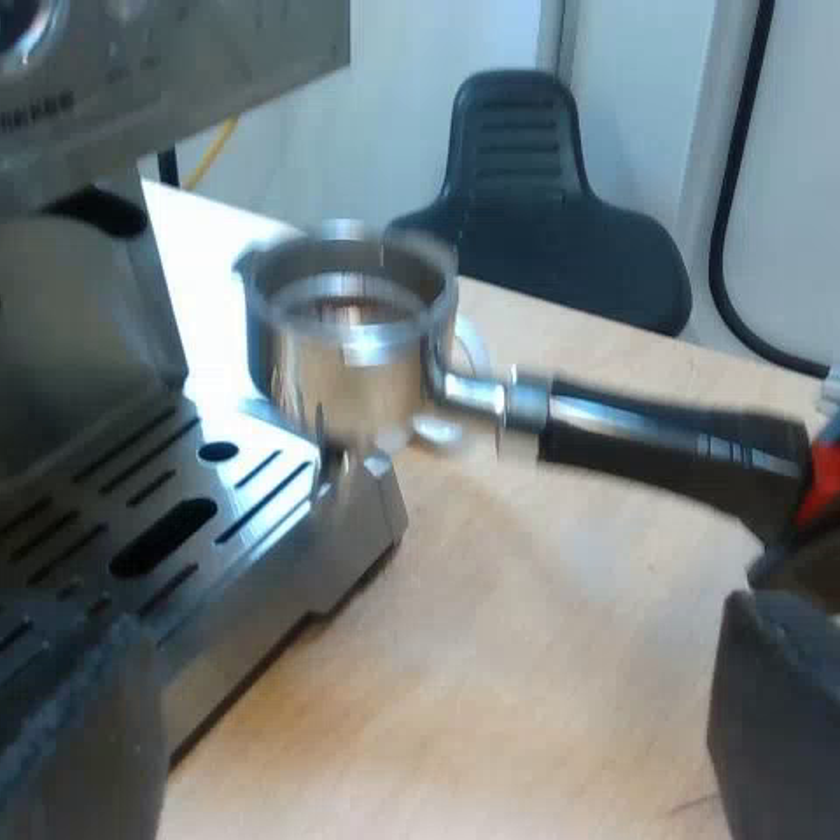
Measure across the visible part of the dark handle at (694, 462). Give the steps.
Physical size ≈ 6.9 cm
Endpoints: (544, 429), (804, 486)
Size in the image = sqrt((804 - 544)^2 + (486 - 429)^2) = 266 px
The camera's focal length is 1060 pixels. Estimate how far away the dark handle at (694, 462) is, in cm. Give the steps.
Distance = focal length * physical size / size in the image = 1060 * 6.9 / 266 = 27.5 cm
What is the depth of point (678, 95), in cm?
136.5
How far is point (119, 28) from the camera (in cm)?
28.5
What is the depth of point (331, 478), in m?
0.46
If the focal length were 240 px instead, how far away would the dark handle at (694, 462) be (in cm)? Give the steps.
Distance = focal length * physical size / size in the image = 240 * 6.9 / 266 = 6.2 cm
